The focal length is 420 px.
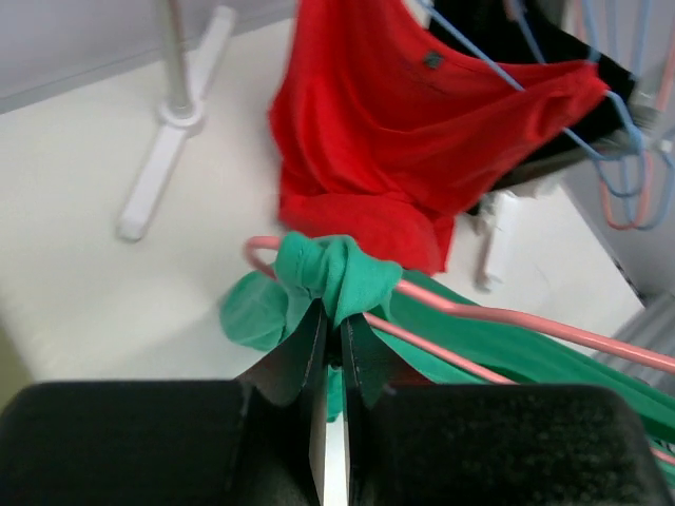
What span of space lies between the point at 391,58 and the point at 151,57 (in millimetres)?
376

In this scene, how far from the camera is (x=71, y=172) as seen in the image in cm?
51.6

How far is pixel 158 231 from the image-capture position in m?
0.523

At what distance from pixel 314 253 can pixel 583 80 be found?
0.266 meters

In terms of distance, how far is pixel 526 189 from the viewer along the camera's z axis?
51.2 cm

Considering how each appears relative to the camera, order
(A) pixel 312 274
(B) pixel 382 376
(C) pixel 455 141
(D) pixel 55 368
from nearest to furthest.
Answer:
1. (B) pixel 382 376
2. (A) pixel 312 274
3. (C) pixel 455 141
4. (D) pixel 55 368

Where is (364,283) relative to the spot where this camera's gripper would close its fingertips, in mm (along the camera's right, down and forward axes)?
(11, -8, 8)

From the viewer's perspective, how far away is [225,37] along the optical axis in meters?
0.597

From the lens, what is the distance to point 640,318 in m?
0.680

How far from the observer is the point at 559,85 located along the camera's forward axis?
1.024 feet

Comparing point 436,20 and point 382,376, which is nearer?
point 382,376

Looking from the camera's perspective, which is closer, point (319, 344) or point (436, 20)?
point (319, 344)

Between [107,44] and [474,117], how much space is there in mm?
496

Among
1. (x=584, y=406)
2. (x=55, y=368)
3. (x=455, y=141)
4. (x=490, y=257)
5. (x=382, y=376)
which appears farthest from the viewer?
(x=490, y=257)

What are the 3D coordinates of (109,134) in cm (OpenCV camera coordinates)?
(-30.4, -16.5, 53.9)

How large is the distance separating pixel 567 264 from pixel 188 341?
1.932 ft

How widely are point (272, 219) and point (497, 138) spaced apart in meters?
0.307

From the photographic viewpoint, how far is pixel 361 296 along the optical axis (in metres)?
0.155

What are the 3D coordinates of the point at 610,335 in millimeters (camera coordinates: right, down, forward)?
(433, 122, 657)

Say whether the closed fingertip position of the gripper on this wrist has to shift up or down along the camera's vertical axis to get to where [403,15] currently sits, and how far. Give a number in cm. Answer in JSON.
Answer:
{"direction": "up", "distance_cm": 23.8}

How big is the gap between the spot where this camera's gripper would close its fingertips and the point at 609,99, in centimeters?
29.8

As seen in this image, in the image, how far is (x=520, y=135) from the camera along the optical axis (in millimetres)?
355

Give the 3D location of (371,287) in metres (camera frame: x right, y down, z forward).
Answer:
(0.012, 0.011, 0.159)

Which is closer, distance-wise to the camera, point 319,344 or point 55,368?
point 319,344

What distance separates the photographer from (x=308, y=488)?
0.242ft

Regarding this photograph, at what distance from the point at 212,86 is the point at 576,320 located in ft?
2.158

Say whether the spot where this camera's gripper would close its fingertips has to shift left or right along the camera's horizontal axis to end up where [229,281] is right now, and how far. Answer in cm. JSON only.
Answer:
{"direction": "left", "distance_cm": 14.0}
